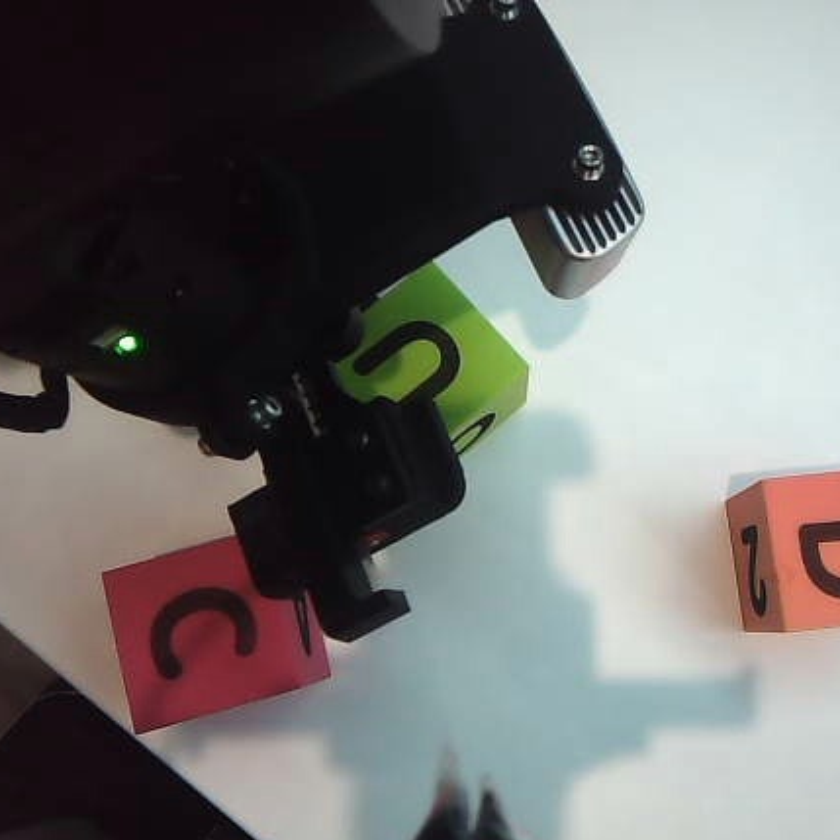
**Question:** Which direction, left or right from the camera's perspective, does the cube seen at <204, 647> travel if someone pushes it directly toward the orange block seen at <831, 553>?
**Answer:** Right.

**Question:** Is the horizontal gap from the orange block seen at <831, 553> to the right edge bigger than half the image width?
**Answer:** No.

